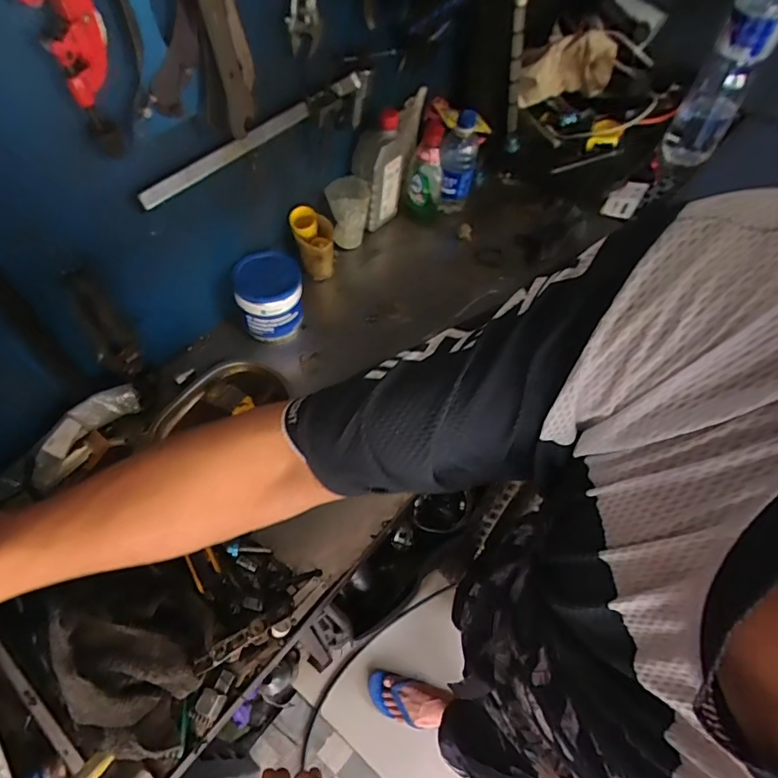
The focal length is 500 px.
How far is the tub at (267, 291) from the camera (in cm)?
78.7
